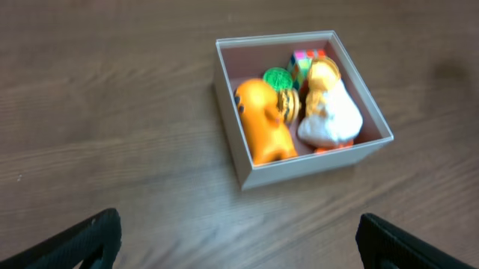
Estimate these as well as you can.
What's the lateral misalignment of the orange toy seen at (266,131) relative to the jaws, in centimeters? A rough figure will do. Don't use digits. Right by three centimetres
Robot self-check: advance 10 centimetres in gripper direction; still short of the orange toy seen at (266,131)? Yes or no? Yes
